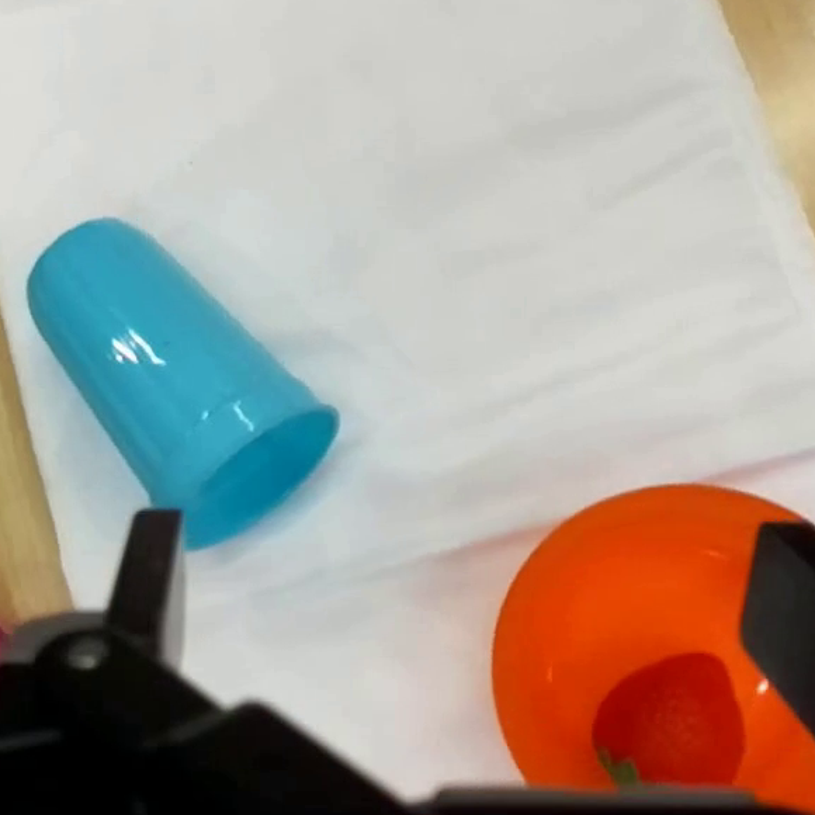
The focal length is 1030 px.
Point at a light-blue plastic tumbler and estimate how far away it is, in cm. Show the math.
Position in the image: (170, 373)
Opposite edges: (39, 255), (284, 501)
Apparent span = √((284 − 39)² + (501 − 255)²) = 347 px
True span ≈ 13.2 cm
Depth = focal length × true span ÷ apparent span = 1030 × 13.2 ÷ 347 = 39.2 cm
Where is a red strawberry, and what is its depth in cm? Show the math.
Position in the image: (669, 724)
Opposite edges: (593, 719), (742, 719)
Apparent span = 742 − 593 = 149 px
True span ≈ 4.7 cm
Depth = focal length × true span ÷ apparent span = 1030 × 4.7 ÷ 149 = 32.5 cm
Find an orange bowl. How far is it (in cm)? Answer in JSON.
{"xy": [627, 590], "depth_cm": 34.5}
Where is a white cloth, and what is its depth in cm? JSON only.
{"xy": [451, 146], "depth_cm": 40.8}
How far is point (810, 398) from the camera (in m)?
0.363
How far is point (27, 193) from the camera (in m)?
0.456
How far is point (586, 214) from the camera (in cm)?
39.2
